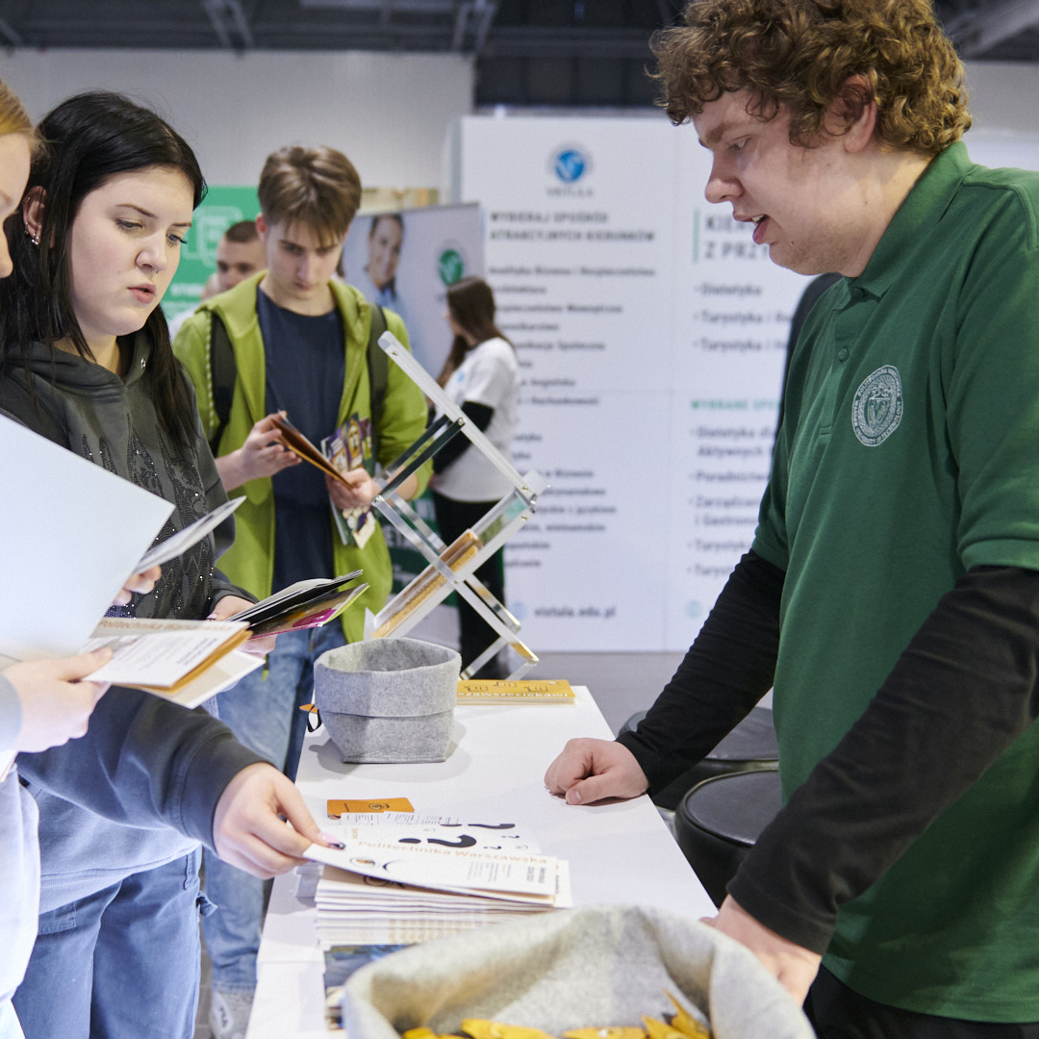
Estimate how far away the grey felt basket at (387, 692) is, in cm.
135.4
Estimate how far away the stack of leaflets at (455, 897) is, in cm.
90.8
